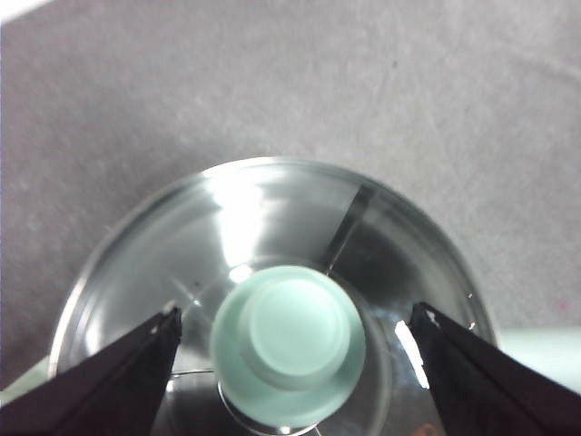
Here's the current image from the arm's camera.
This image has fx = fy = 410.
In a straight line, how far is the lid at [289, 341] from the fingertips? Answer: ~1.6 centimeters.
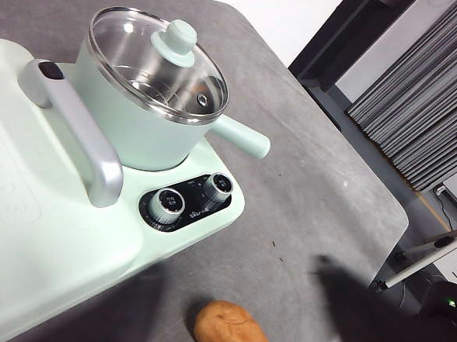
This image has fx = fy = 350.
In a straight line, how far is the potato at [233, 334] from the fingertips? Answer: ~26.9 centimeters.
